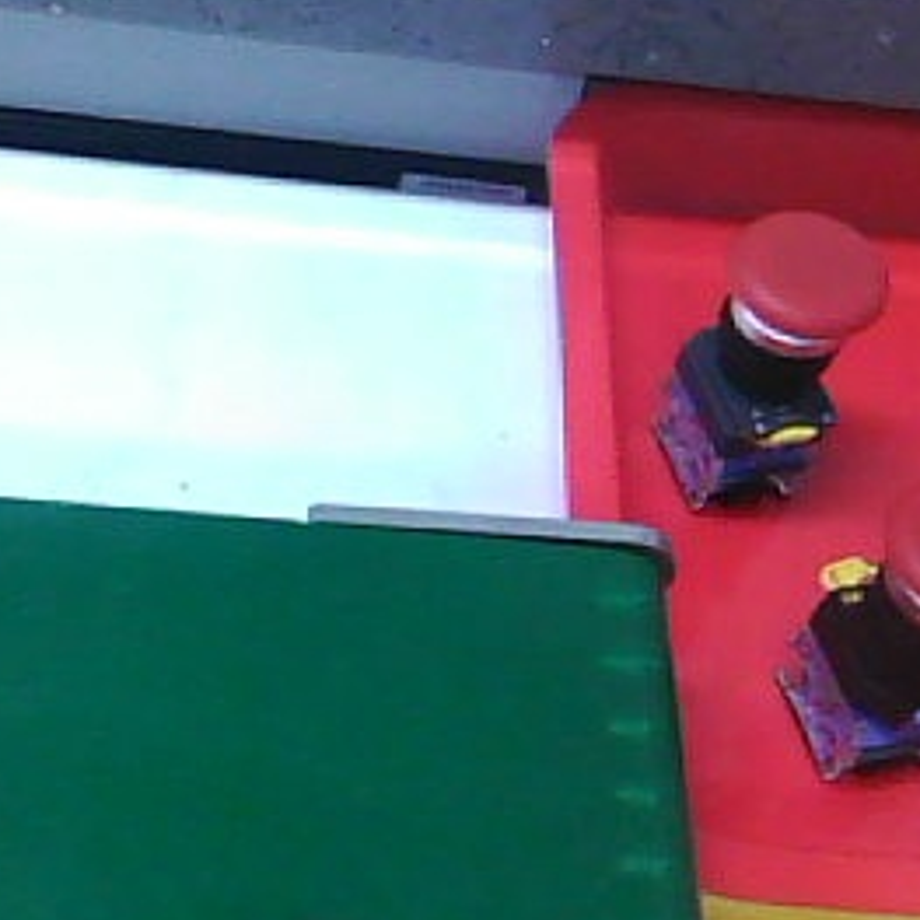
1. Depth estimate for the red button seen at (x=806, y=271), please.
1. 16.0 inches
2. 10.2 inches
1.
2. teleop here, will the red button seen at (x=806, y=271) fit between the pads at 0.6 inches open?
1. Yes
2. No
2.
